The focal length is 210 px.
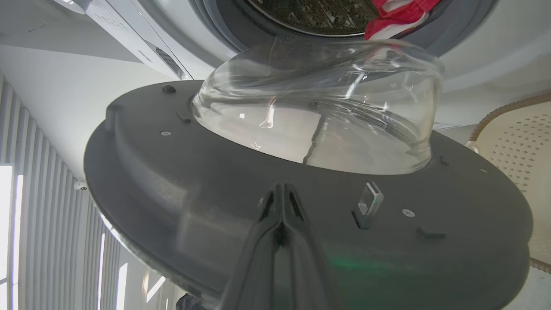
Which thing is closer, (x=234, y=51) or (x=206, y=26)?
(x=206, y=26)

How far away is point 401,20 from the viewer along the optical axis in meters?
0.303

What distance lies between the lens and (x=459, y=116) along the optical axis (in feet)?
1.556

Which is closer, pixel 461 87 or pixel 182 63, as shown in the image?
pixel 461 87

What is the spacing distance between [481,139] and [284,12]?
42.1 cm

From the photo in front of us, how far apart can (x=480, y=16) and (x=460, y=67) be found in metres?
0.113

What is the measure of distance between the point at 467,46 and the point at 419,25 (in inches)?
2.82

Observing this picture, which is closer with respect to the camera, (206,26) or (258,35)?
(206,26)

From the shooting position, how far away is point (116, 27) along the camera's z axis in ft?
1.040

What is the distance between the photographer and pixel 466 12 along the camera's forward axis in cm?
19.8

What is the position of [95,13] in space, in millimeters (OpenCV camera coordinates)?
(-248, -194, 280)

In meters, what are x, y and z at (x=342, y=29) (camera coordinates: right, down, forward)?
(0.126, -0.231, 0.390)

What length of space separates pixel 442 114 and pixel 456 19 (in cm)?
33.4

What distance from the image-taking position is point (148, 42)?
35.2 centimetres

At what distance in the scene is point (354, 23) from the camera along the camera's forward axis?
37.8cm

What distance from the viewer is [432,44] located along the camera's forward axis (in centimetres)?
26.4

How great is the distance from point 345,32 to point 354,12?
1.35 inches

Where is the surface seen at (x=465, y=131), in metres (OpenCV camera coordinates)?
(0.504, -0.058, 0.541)

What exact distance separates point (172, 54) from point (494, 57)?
1.601ft

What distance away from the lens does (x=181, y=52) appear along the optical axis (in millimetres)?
365

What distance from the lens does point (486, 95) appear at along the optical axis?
34.5cm
